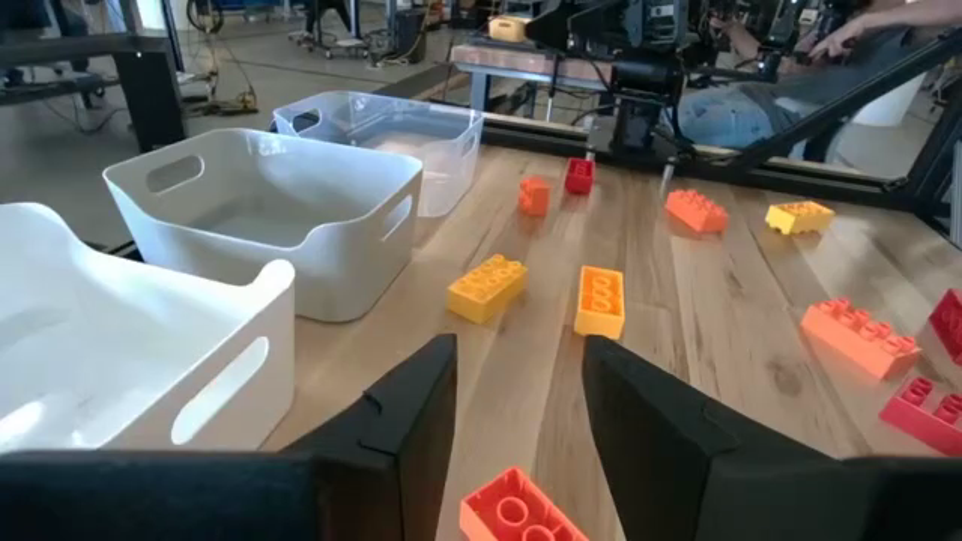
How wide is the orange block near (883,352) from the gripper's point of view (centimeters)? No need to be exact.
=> 3 cm
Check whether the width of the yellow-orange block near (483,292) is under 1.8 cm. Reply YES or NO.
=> NO
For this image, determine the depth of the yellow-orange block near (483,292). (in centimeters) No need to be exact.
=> 35 cm
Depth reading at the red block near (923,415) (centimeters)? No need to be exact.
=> 28 cm
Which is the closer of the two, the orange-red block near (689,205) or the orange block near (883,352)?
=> the orange block
